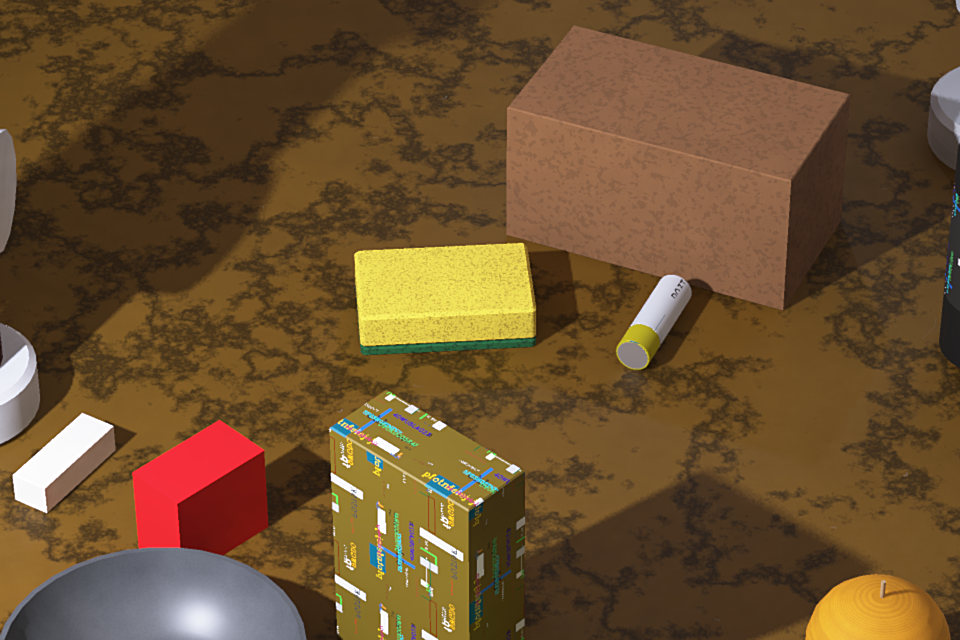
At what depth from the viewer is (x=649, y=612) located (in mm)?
1897

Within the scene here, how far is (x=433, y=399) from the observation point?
6.698 ft

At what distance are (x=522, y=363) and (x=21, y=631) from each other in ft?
1.24

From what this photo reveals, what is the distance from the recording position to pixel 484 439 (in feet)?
6.60

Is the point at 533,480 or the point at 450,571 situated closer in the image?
the point at 450,571

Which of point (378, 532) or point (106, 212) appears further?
point (106, 212)

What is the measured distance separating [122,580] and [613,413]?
32.3cm

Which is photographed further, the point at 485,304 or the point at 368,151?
the point at 368,151

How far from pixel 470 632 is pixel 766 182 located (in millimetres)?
414

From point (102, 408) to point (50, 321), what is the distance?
0.09 metres

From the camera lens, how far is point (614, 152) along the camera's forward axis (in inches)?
82.39

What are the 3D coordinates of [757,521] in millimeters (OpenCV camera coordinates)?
(155, 112, 1956)

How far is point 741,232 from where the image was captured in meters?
2.09

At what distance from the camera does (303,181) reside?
2.21m

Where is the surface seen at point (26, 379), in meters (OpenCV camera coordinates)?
(-0.259, 0.034, 2.005)

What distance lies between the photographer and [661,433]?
201.6 centimetres

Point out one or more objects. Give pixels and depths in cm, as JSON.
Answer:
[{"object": "sponge", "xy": [445, 299], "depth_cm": 206.9}, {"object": "battery", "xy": [653, 322], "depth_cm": 206.6}]

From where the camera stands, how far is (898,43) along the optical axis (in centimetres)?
233.6
